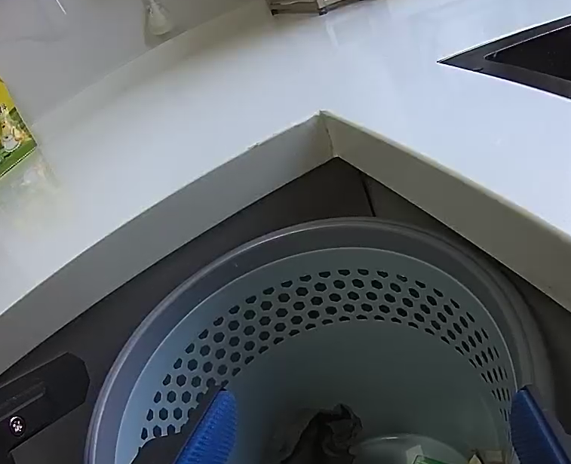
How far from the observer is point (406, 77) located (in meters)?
0.31

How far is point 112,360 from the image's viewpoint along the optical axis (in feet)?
1.07

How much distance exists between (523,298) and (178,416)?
0.25 metres

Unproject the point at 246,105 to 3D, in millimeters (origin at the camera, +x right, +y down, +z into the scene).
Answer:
(-35, -107, 382)

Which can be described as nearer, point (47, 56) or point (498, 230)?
point (498, 230)

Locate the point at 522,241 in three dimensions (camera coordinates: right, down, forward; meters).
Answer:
(0.093, 0.002, 0.167)

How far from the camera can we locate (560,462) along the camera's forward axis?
0.07 meters

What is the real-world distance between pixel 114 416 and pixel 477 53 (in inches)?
14.00

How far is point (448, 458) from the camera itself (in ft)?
1.22

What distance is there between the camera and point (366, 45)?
0.41 m

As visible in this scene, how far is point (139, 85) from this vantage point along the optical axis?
2.409 feet

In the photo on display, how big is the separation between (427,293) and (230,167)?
151 millimetres

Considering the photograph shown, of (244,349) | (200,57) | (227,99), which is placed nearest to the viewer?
(244,349)

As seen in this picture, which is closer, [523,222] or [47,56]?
[523,222]

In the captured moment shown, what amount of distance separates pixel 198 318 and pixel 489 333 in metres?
0.20

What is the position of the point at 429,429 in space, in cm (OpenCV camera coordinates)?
(12.8, 18.1, 38.2)

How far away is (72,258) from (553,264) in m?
0.28

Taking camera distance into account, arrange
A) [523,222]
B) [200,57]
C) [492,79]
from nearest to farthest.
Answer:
1. [523,222]
2. [492,79]
3. [200,57]

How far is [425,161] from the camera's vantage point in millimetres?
212

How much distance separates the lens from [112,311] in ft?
1.03

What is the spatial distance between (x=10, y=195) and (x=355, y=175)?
46.0 centimetres

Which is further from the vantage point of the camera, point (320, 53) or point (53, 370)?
point (320, 53)

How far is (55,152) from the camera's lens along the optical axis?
0.61 m
